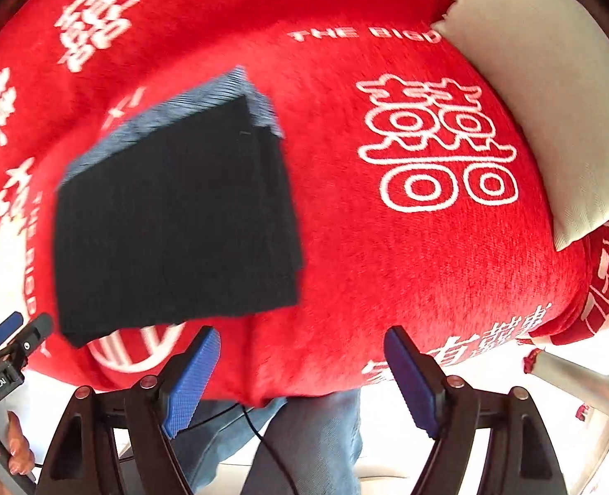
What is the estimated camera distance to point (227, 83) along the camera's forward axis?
182 mm

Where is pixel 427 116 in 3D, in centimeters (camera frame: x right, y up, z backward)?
(15.3, 16.5, -25.3)

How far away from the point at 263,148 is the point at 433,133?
204mm

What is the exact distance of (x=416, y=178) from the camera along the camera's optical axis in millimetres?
242

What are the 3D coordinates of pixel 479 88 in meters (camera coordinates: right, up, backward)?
(0.269, 0.247, -0.253)

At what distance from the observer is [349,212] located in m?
0.244

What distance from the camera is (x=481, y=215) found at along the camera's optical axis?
0.762ft

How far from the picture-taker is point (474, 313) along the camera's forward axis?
0.231m

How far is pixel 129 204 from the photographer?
0.621 ft

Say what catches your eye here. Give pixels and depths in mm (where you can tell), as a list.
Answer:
- pale cushion (548, 117)
- pants (175, 229): 191 mm

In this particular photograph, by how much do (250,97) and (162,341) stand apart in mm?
279

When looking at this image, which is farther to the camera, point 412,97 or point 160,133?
point 412,97

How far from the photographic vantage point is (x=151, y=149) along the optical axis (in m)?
0.186

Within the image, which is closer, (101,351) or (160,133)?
(160,133)

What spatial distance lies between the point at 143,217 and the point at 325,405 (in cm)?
34.2

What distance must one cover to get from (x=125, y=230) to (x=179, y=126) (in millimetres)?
108

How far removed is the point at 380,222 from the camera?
0.241m
